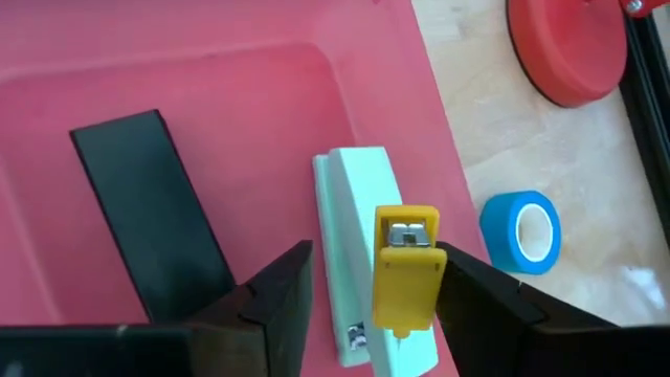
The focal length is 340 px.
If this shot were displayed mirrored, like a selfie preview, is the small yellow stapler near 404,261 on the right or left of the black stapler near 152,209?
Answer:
Left
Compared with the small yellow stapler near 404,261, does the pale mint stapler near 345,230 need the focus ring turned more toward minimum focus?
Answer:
No
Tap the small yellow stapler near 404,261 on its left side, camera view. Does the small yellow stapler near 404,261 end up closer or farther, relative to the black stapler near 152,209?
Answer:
Farther
